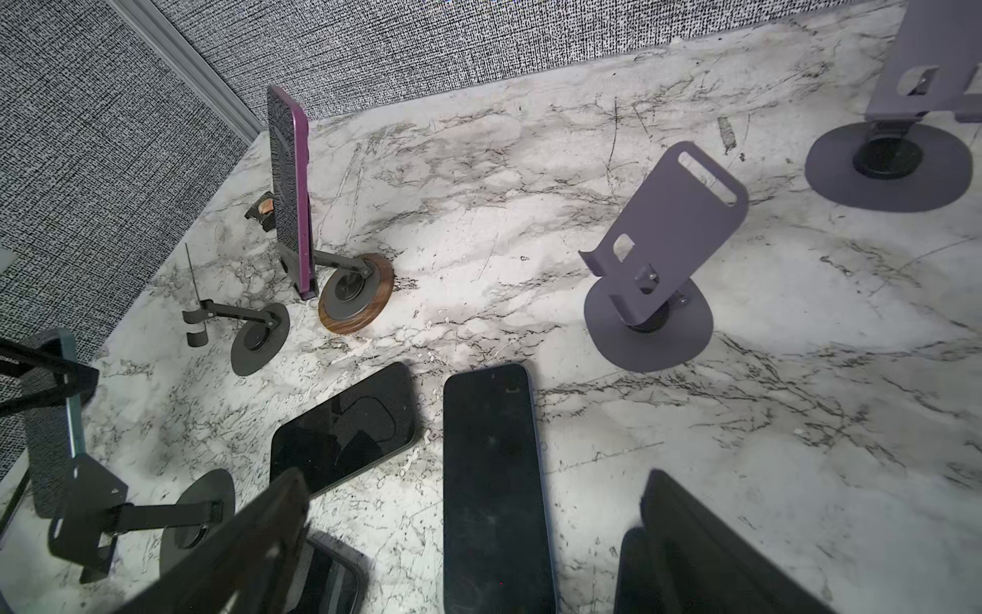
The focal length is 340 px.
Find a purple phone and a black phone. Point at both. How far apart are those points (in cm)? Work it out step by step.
Purple phone: pixel (284, 111), depth ≈ 25.4 cm
Black phone: pixel (496, 523), depth ≈ 22.3 cm
Offset across the image ≈ 30.7 cm
Depth offset = 25.4 − 22.3 = 3.1 cm
Total distance = √(offset across the image² + depth offset²) = √(30.7² + 3.1²) = 30.9 cm
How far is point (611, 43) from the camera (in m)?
0.417
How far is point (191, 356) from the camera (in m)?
0.451
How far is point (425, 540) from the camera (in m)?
0.241
